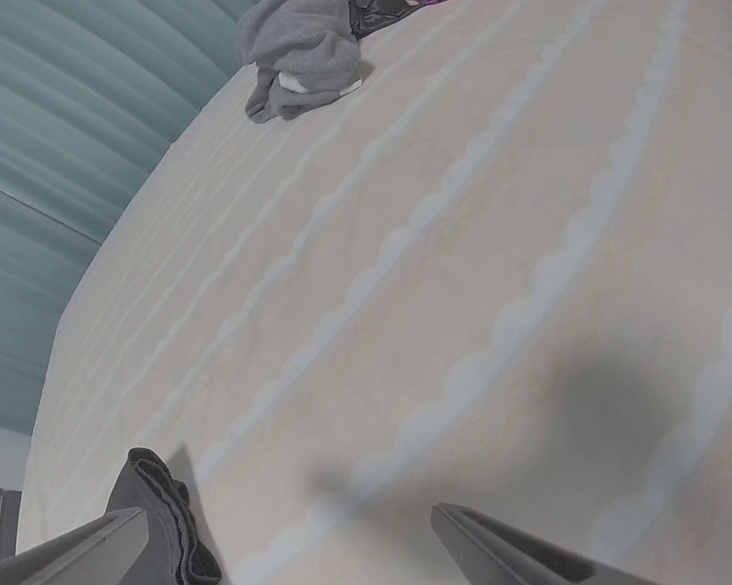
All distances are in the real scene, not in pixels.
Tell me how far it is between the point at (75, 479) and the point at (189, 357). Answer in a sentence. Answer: It comes to 28.9 centimeters.
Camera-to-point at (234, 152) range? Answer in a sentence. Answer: The point at (234, 152) sits about 42.1 centimeters away.
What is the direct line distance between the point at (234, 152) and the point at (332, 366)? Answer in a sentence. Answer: That's roughly 39.7 centimeters.
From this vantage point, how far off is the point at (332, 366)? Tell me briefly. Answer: 15.6 centimeters.
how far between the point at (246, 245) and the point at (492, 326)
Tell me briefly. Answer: Around 20.9 centimeters, point to point.
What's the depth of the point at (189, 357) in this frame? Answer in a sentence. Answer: It's about 22.5 centimeters away.
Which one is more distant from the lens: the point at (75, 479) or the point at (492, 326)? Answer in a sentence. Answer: The farther one is the point at (75, 479).
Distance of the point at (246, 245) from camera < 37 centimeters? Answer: yes
